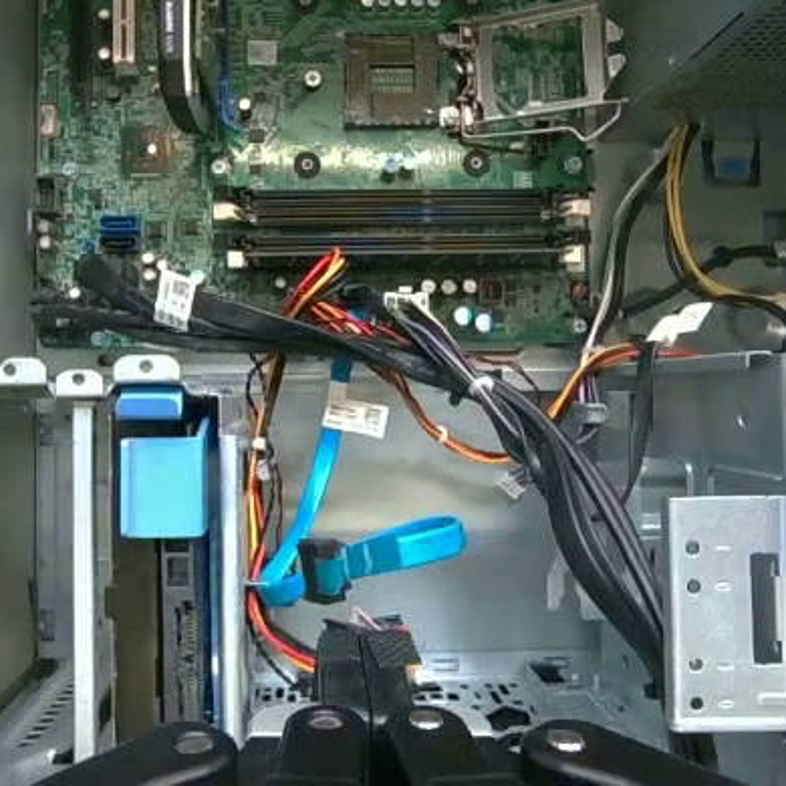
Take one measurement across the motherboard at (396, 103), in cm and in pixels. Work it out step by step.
Physical size ≈ 24.2 cm
Opposite edges: (40, 95), (596, 108)
Size in the image = √((596 − 40)² + (108 − 95)²) = 556 px
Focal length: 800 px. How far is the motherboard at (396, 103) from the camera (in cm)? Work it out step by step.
Depth = focal length × physical size / size in the image = 800 × 24.2 / 556 = 34.8 cm
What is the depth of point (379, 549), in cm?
19.1
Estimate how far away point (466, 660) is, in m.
0.363
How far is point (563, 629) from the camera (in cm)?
36.5
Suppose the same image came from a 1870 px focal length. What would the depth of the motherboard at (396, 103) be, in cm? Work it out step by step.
Depth = focal length × physical size / size in the image = 1870 × 24.2 / 556 = 81.4 cm
